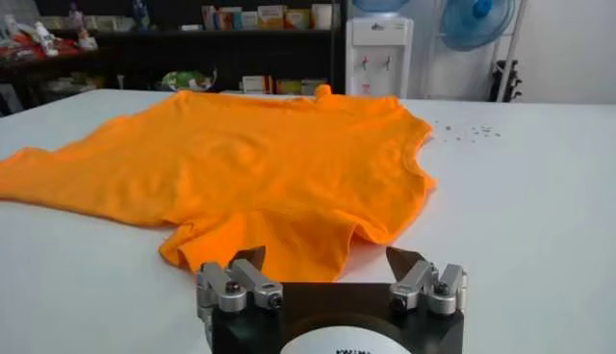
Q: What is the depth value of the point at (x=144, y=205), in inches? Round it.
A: approximately 13 in
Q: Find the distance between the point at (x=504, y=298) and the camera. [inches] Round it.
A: approximately 9 in
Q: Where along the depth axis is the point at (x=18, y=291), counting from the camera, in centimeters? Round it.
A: approximately 25 cm
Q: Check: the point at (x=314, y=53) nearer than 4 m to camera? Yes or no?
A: yes
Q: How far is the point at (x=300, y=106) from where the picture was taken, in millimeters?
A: approximately 612 mm
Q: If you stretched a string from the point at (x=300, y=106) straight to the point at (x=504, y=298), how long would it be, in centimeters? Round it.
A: approximately 48 cm
